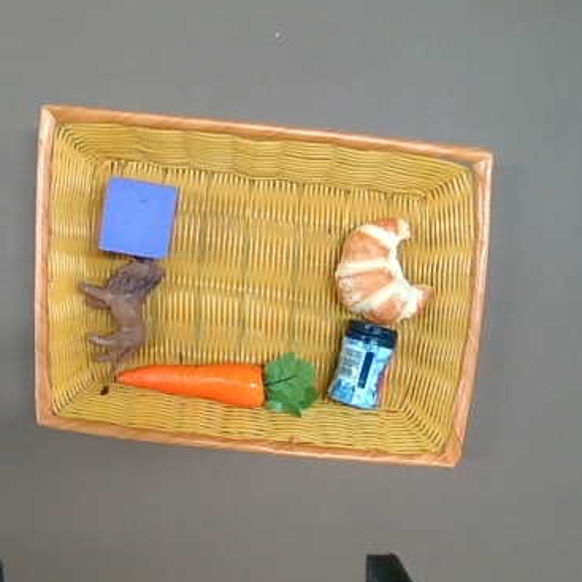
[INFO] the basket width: 39.2 centimetres
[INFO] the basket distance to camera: 58.4 centimetres
